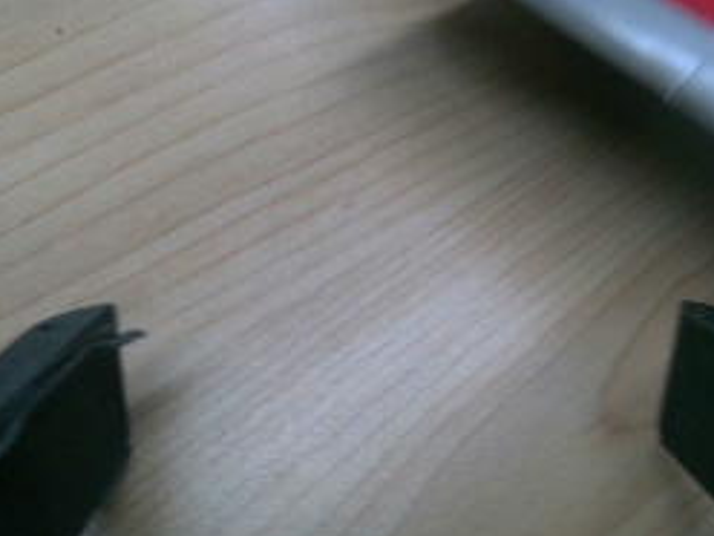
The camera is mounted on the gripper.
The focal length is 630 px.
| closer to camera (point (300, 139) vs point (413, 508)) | Point (413, 508) |
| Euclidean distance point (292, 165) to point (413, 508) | 3 inches |
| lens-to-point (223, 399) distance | 4 inches |
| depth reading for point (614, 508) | 4 inches |
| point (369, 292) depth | 4 inches |
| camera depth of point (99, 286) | 4 inches |
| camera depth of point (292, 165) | 5 inches |
